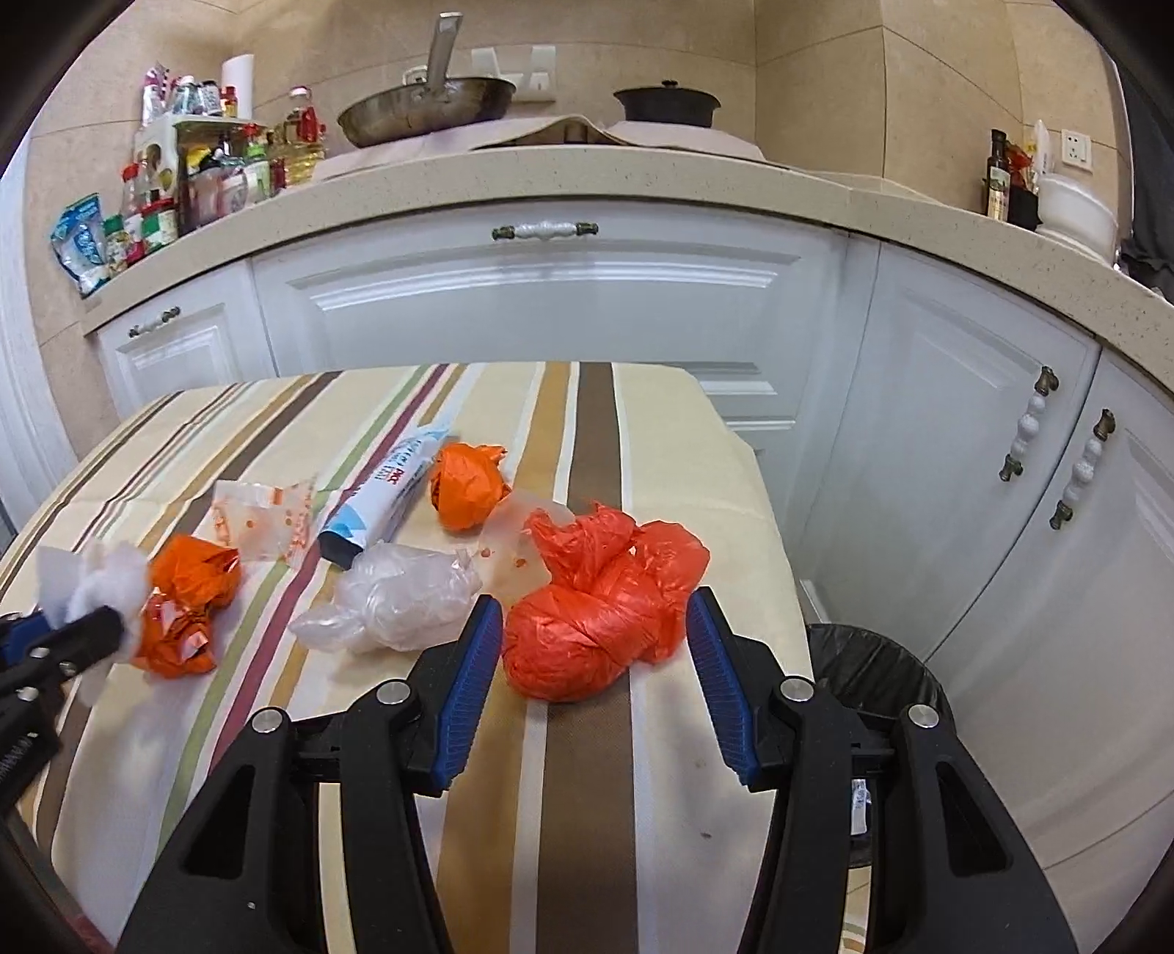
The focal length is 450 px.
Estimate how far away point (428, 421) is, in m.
0.322
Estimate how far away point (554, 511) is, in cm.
16.7
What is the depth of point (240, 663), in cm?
14.9
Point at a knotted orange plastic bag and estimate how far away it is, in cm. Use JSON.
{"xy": [609, 607], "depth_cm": 14.3}
